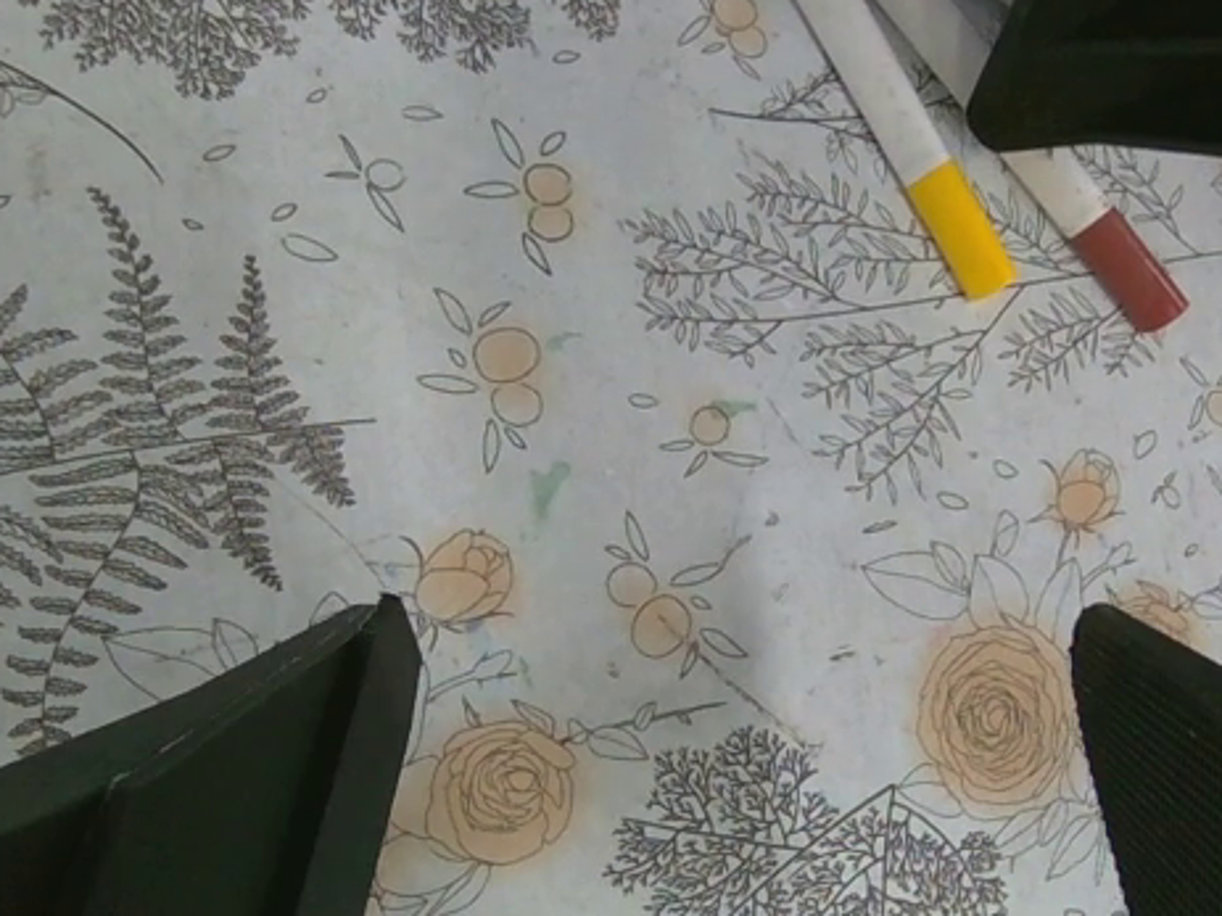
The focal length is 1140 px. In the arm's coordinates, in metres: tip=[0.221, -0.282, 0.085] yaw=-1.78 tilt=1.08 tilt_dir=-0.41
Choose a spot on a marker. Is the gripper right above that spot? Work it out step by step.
Marker: at (959, 236)
Going straight down, the gripper lands at: (599, 633)
Offset right in the picture ≈ 0.076 m
Offset up in the picture ≈ 0.088 m
Picture right, in the arm's axes = (cos(yaw), sin(yaw)) = (cos(-1.78), sin(-1.78)) = (-0.208, -0.978)
Picture up, in the arm's axes = (-sin(yaw), cos(yaw)) = (0.978, -0.208)
Move = offset right × picture right + offset up × picture up = 0.076 × (-0.208, -0.978) + 0.088 × (0.978, -0.208) = (0.070, -0.093) m
Goal = tip + move = (0.221, -0.282) + (0.070, -0.093) = (0.291, -0.375) m
Distance to move = √(0.070² + (-0.093)²) = 0.116 m
Lined up (within 0.02 m)? 0.116 ≥ 0.02, so no
